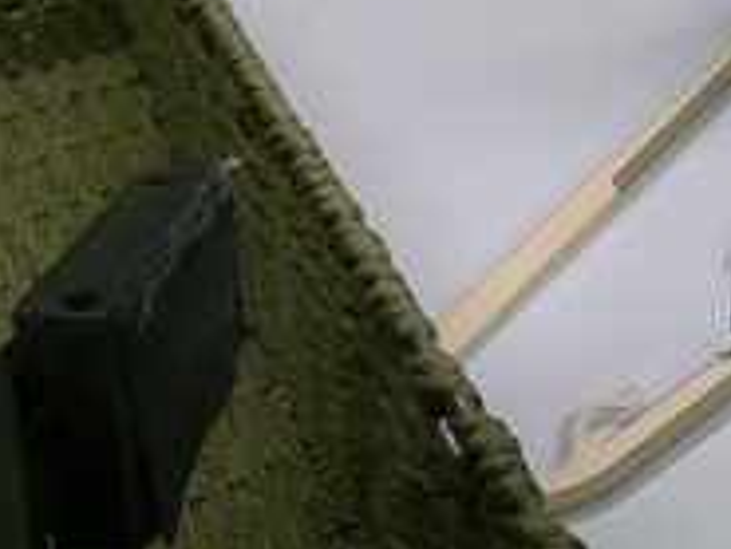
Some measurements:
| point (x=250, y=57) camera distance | 17 centimetres. |
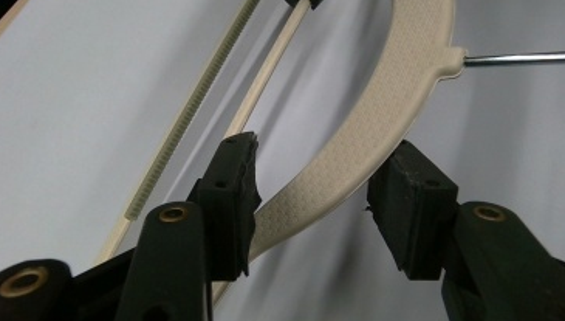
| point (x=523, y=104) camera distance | 14 centimetres. |
